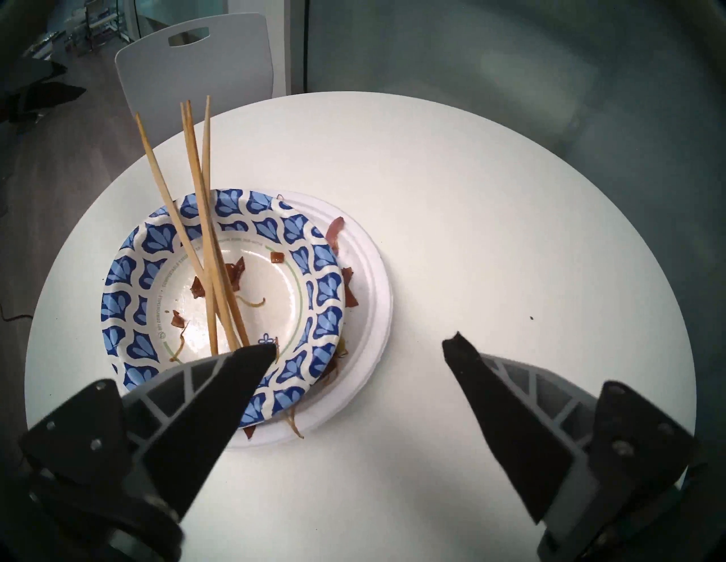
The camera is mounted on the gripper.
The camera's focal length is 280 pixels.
Query: Work out how far the blue-patterned plate near (314, 290) is from the camera's viewpoint.
a) 23 centimetres b) 35 centimetres
Result: a
Query: Work out how far the wider plain white plate near (373, 314) is from the camera's viewpoint.
a) 16 centimetres b) 25 centimetres
Result: b
Query: Work out how far the spot at pixel (253, 245) is from the camera's viewpoint.
a) 49 centimetres b) 96 centimetres c) 25 centimetres
Result: c
Query: Work out how far the spot at pixel (500, 320) is from the camera's viewpoint.
a) 19 centimetres b) 29 centimetres
Result: b
